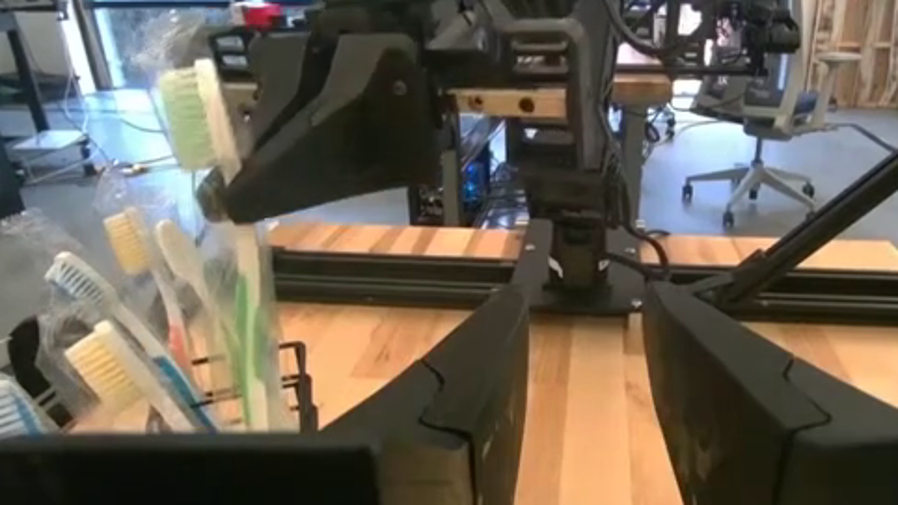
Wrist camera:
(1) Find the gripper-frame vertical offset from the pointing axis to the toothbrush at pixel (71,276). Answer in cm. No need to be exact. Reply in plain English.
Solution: The up/down move of the end effector in its own frame that lines it up with the toothbrush at pixel (71,276) is 6 centimetres down.
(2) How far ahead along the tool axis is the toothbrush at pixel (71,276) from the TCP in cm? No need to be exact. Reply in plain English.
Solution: The axial distance from the jaws to the toothbrush at pixel (71,276) is 13 centimetres.
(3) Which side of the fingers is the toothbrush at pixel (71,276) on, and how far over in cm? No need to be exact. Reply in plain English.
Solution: To be in line with the toothbrush at pixel (71,276), the fingertips should slide 21 centimetres left.
